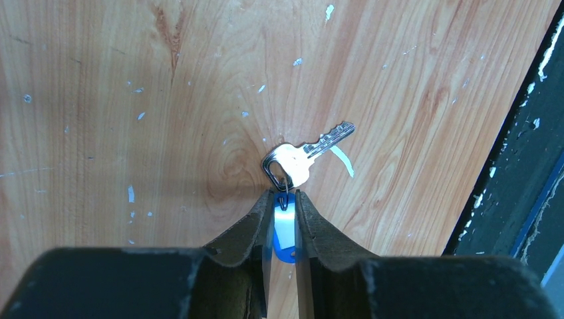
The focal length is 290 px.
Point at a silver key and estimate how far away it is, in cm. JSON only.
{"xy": [294, 157], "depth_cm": 15.1}
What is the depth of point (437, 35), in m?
0.150
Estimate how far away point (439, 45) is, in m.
0.153
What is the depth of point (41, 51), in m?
0.107
